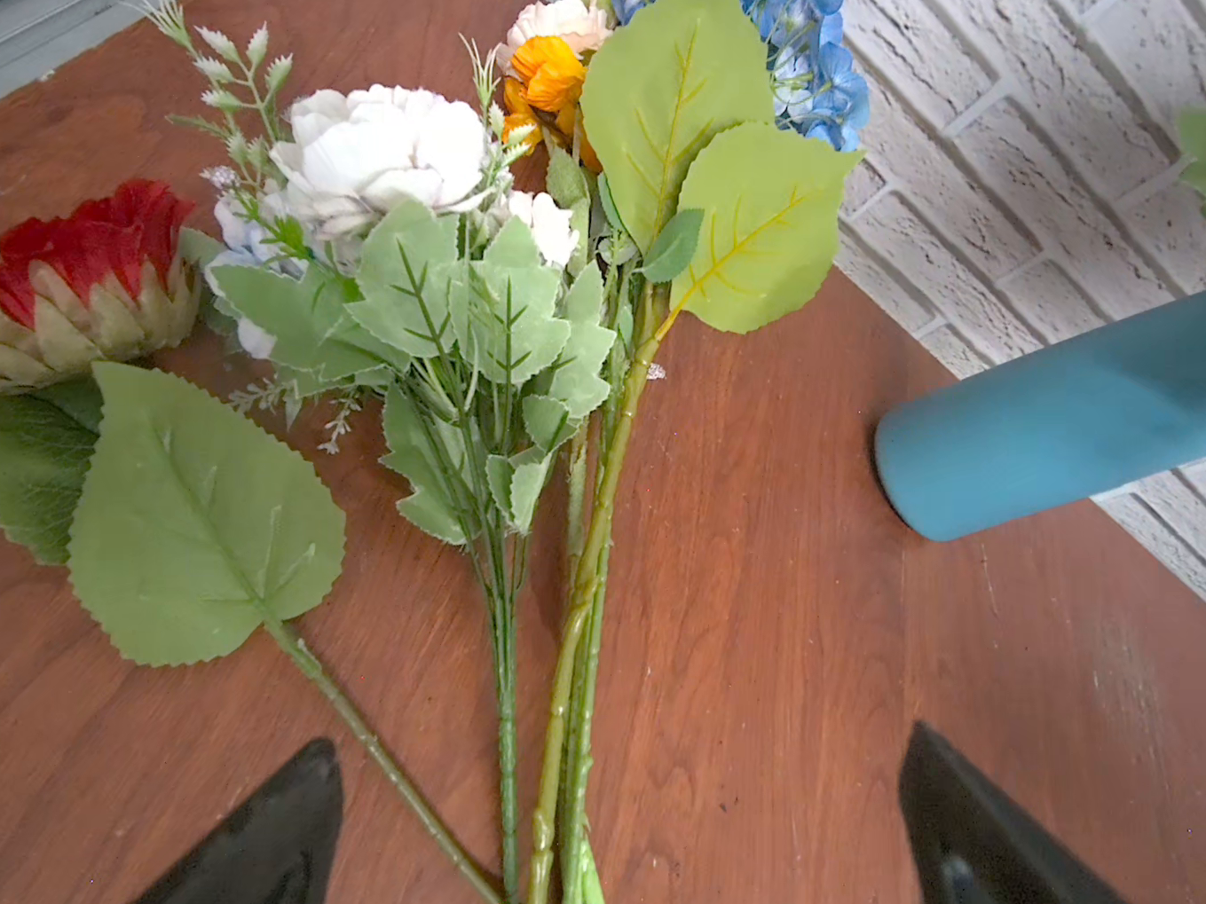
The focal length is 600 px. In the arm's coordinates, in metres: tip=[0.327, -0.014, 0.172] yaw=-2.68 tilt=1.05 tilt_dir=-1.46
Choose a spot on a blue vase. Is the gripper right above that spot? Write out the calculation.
Blue vase: pixel (1146, 393)
Where the gripper would land: (392, 768)
Offset right in the picture ≈ 0.322 m
Offset up in the picture ≈ 0.158 m
Picture right, in the arm's axes = (cos(yaw), sin(yaw)) = (cos(-2.68), sin(-2.68)) = (-0.895, -0.445)
Picture up, in the arm's axes = (-sin(yaw), cos(yaw)) = (0.445, -0.895)
Move = offset right × picture right + offset up × picture up = 0.322 × (-0.895, -0.445) + 0.158 × (0.445, -0.895) = (-0.218, -0.285) m
Target = tip + move = (0.327, -0.014) + (-0.218, -0.285) = (0.109, -0.299) m
Distance to move = √((-0.218)² + (-0.285)²) = 0.359 m
Lined up (within 0.02 m)? 0.359 ≥ 0.02, so no
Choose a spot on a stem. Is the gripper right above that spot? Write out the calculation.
Stem: pixel (281, 633)
Where the gripper would land: (392, 768)
Offset right in the picture ≈ -0.045 m
Offset up in the picture ≈ 0.038 m
Picture right, in the arm's axes = (cos(yaw), sin(yaw)) = (cos(-2.68), sin(-2.68)) = (-0.895, -0.445)
Picture up, in the arm's axes = (-sin(yaw), cos(yaw)) = (0.445, -0.895)
Move = offset right × picture right + offset up × picture up = -0.045 × (-0.895, -0.445) + 0.038 × (0.445, -0.895) = (0.057, -0.014) m
Target = tip + move = (0.327, -0.014) + (0.057, -0.014) = (0.384, -0.028) m
Distance to move = √(0.057² + (-0.014)²) = 0.059 m
Lined up (within 0.02 m)? 0.059 ≥ 0.02, so no
